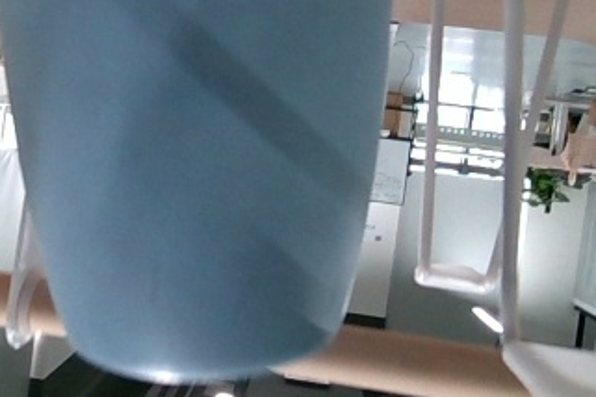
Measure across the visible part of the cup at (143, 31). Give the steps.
Real span: about 6.4 cm
Edge pixels: (0, 31), (387, 31)
Span in the image = 387 - 0 = 387 px
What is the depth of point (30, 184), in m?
0.13
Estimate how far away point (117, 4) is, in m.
0.10
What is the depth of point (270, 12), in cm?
10.2
